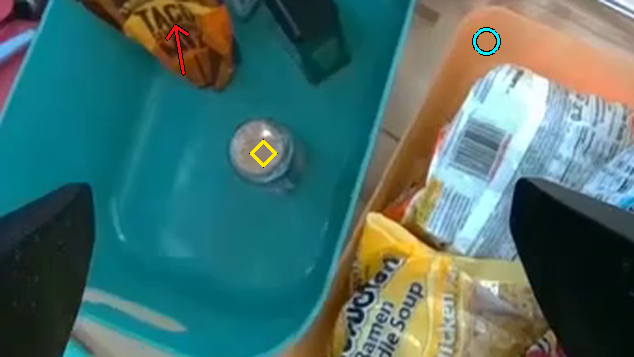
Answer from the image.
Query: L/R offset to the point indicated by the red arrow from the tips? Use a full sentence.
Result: The side-to-side move that centers the gripper on the point indicated by the red arrow is 61 millimeters to the left.
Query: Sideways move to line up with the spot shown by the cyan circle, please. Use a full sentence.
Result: The left/right displacement of the spot shown by the cyan circle relative to the tool tip is 117 millimeters to the right.
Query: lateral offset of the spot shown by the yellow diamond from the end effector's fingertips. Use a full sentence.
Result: The lateral offset of the spot shown by the yellow diamond from the gripper fingertips is 10 millimeters to the left.
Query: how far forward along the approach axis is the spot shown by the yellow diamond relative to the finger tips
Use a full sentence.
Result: The forward distance from the fingertips along the tool axis to the spot shown by the yellow diamond is 233 millimeters.
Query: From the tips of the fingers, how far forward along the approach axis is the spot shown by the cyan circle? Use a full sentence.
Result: To be level with the spot shown by the cyan circle, the gripper must still advance 241 millimeters.
